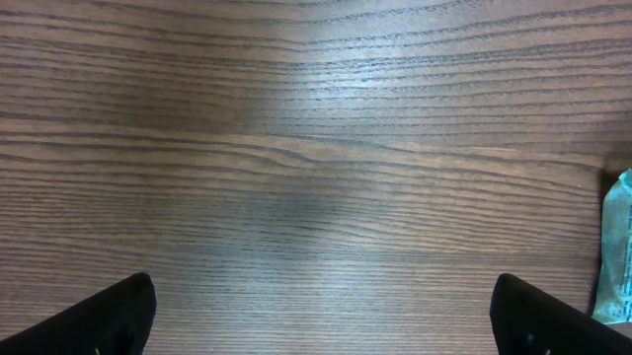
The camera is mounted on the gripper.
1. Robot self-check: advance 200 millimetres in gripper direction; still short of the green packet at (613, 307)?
No
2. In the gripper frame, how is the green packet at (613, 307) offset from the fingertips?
Right 232 millimetres, down 128 millimetres and forward 109 millimetres
